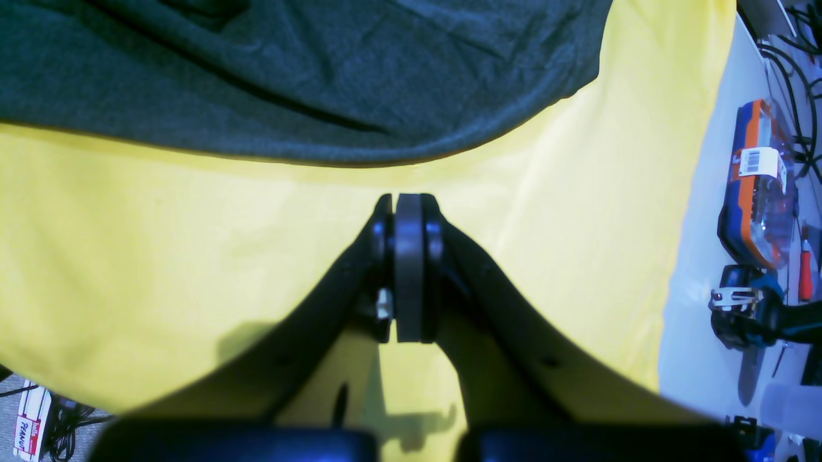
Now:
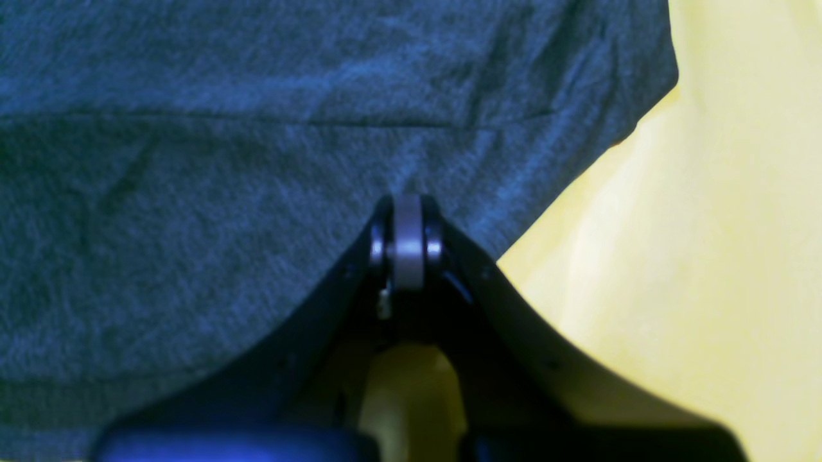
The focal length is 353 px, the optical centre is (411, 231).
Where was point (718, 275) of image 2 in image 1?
[602, 172]
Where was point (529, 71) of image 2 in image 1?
[541, 47]
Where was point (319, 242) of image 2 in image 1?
[451, 92]
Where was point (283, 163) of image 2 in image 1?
[440, 52]
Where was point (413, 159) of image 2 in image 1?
[491, 69]
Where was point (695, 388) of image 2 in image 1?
[586, 221]
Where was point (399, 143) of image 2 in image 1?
[487, 60]
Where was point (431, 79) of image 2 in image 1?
[503, 36]
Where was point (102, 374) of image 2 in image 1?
[362, 118]
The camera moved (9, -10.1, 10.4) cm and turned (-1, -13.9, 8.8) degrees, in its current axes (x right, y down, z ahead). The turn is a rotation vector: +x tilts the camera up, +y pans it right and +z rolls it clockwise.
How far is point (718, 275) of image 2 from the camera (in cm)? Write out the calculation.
In image 1: (602, 172)
Lens distortion: small
Corrected for the turn = (602, 172) rotated by (1, 13.9, -8.8) degrees = (718, 113)
Disparity in y = 113 − 275 = -162 px
Pixels from centre = 113 − 231 = -118 px
Depth = (focal length × move down − pixels from centre × move ahead) / disparity = (353 × (-10.1) − (-118) × 10.4) / (-162) = (-3565.3 − (-1227.2)) / (-162) = -2338.1 / (-162) = 14.4 cm
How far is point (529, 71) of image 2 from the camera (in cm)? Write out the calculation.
In image 1: (541, 47)
Lens distortion: small
Corrected for the turn = (541, 47) rotated by (1, 13.9, -8.8) degrees = (615, -11)
Disparity in x = 615 − 529 = 86 px
Pixels from centre = 615 − 411 = 204 px
Depth = (focal length × move right − pixels from centre × move ahead) / disparity = (353 × 9 − 204 × 10.4) / 86 = (3177 − 2121.6) / 86 = 1055.4 / 86 = 12.3 cm
